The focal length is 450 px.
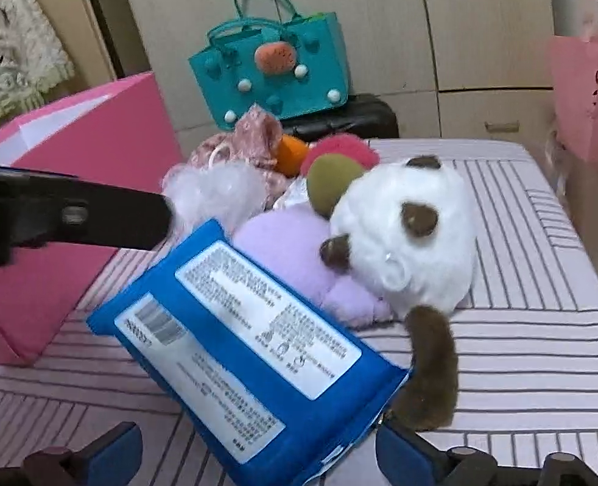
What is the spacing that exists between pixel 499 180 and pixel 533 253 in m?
0.101

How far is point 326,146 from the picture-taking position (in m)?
0.347

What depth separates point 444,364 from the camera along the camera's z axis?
17.4 centimetres

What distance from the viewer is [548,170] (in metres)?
1.036

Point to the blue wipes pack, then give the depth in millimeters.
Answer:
(246, 343), 186 millimeters

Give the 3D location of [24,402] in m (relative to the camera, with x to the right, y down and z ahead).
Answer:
(-0.155, 0.085, 0.210)

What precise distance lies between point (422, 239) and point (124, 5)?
4.227 feet

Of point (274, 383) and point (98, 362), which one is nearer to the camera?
point (274, 383)

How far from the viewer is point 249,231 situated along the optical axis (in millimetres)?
244

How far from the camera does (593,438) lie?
14.4 cm

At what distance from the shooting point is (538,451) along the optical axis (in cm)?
14.5

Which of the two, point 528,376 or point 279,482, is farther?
point 528,376

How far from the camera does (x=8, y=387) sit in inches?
8.77

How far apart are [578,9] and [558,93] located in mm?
238

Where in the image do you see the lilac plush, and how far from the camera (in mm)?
(295, 239), 234 mm

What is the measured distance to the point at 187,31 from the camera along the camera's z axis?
1.023m

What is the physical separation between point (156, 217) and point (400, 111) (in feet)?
3.590

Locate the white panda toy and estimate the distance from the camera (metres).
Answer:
[410,233], 0.190 metres

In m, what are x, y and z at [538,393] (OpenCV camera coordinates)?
(0.104, 0.059, 0.167)

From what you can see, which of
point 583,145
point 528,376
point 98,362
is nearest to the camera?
point 528,376

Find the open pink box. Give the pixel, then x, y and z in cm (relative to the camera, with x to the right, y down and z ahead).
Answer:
[106,143], at (-15.0, -8.5, 33.5)
